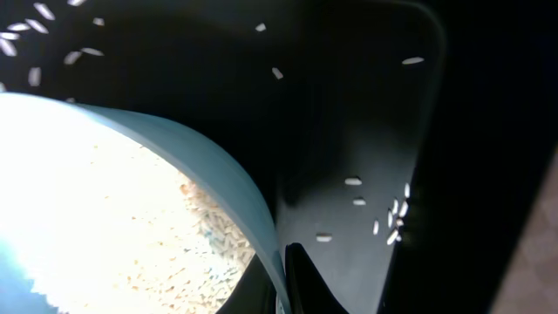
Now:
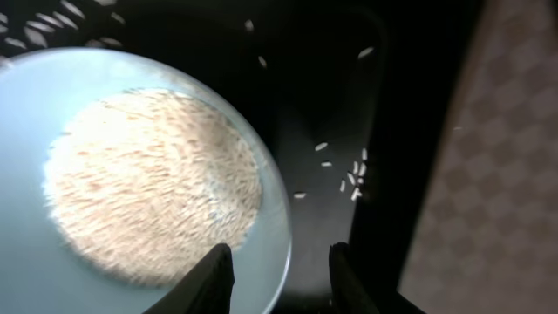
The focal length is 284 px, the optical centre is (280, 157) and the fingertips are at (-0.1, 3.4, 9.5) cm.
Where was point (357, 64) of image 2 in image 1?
[402, 77]
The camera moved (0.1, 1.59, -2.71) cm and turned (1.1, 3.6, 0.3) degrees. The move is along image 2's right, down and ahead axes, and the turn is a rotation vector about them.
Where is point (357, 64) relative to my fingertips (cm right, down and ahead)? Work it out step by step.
Match in image 1: (402, 77)
Lens distortion: small
Corrected for the turn = (402, 77) rotated by (-1.1, -3.6, -0.3) degrees = (380, 84)
Shift in x = 380 − 357 = 23 px
Pixels from centre = 380 − 280 = 100 px
Depth = (focal length × move right − pixels from centre × move ahead) ÷ shift = (284 × 0.1 − 100 × (-2.71)) ÷ 23 = (28.4 − (-271)) ÷ 23 = 299.4 ÷ 23 = 13.0 cm
Right of the camera = (x − centre x) × depth ÷ focal length = (357 − 280) × 13.0 ÷ 284 = 3.5 cm
Down from the camera = (y − centre y) × depth ÷ focal length = (64 − 157) × 13.0 ÷ 284 = -4.3 cm
From the fingertips = (right, down, depth) − fingertips = (3.5, -4.3, 13.0) − (-0.1, 3.4, 9.5) = (3.6, -7.7, 3.5) cm
Between the fingers? no
